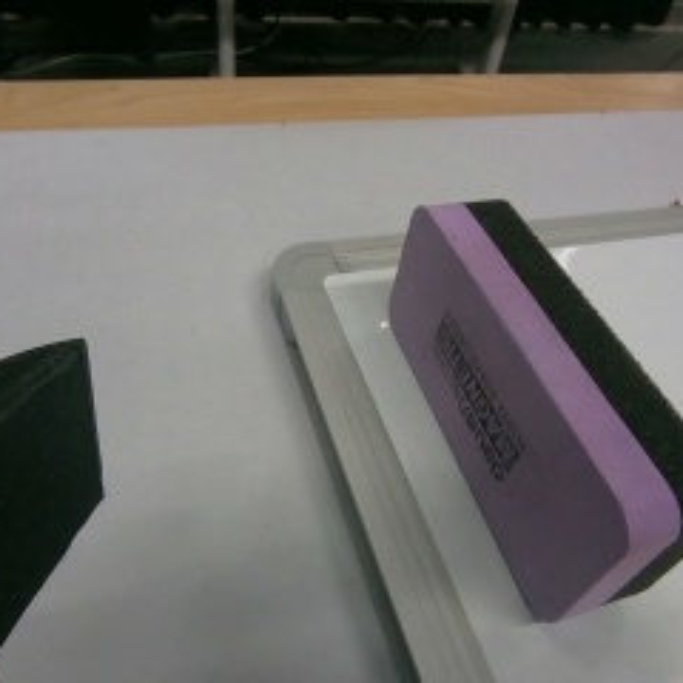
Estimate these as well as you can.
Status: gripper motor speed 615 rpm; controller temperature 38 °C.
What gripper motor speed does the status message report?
The reported gripper motor speed is 615 rpm.
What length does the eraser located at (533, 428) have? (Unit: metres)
0.107
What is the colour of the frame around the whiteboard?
Silver-grey
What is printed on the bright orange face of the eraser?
The printed face of the eraser is purple rather than orange, and it bears dark lettering.
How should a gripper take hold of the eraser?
Gently, across its thickness
